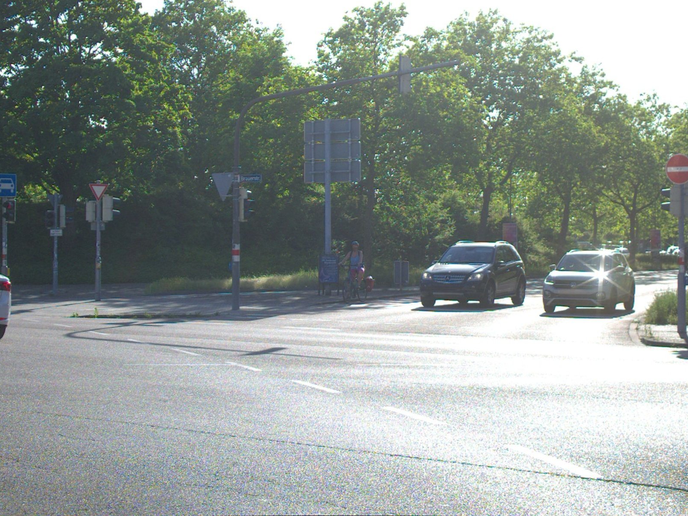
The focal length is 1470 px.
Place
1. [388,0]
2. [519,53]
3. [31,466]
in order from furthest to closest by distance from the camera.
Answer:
[519,53], [388,0], [31,466]

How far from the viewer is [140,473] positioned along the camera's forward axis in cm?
908

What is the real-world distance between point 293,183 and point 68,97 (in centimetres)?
1700

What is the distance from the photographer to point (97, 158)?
180 ft

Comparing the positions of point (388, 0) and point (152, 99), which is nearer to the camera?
point (152, 99)

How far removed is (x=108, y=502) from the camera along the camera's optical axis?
8215mm

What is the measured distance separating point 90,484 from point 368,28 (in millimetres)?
51397

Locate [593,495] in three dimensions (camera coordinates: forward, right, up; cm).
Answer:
(848, 143, -135)

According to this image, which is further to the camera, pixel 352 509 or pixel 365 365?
pixel 365 365

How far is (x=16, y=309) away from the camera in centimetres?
2266

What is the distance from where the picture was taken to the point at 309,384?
15.2 metres

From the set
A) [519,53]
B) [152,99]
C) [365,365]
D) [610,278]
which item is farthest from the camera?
[519,53]

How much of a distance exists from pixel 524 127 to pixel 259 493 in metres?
65.5

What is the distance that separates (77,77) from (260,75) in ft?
63.6

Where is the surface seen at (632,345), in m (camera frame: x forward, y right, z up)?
(23.86, 4.66, -1.40)

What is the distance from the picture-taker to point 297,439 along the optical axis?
10.7 m

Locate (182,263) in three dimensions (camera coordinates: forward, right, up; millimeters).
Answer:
(59562, -6523, -208)

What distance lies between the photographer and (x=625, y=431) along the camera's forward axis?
11.4 m

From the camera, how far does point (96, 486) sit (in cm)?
865

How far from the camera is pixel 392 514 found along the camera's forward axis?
7.87 m

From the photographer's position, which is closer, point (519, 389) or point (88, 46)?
point (519, 389)

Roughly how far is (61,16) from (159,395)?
45910 millimetres

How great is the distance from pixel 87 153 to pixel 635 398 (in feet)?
137
